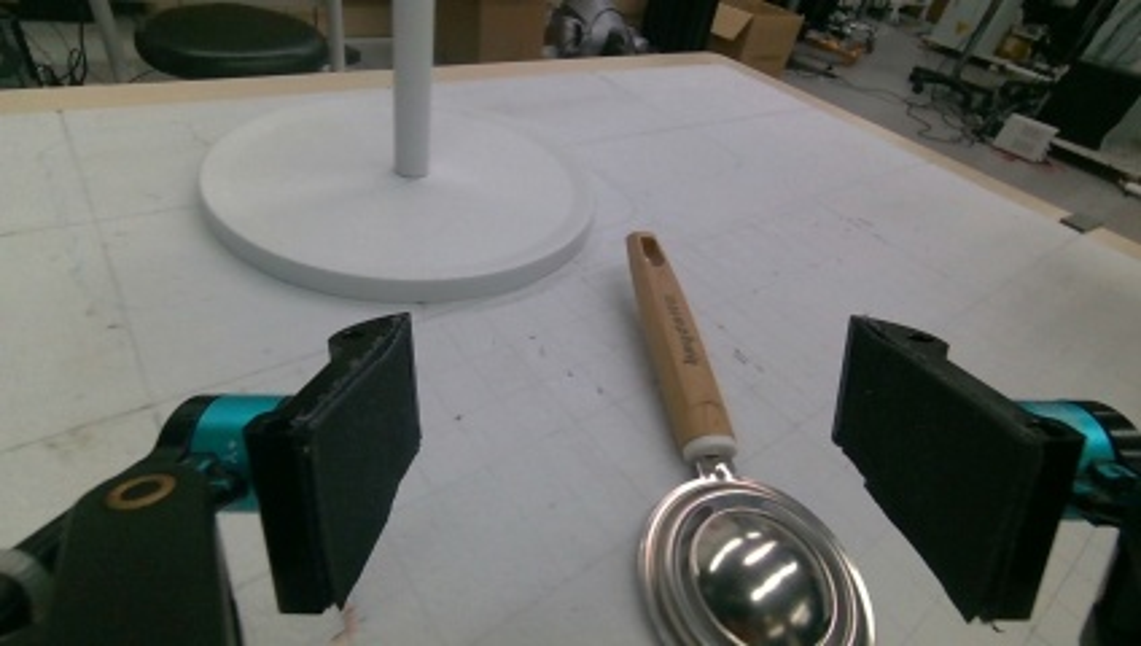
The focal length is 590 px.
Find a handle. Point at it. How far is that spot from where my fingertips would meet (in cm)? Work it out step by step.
Where the fingertips would meet: at (620, 361), depth ≈ 11.4 cm
Handle: at (695, 405), depth ≈ 21.6 cm
Forward = object depth − fingertip depth = 21.6 − 11.4 = 10.2 cm
Right of the fingertips ≈ 3.6 cm
Down from the fingertips ≈ 2.3 cm
Straight-line distance = √(forward² + right² + down²) = √(10.2² + 3.6² + 2.3²) = 11.1 cm
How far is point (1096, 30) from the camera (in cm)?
282.6
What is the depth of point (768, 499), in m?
0.205
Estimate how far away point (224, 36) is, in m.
1.056
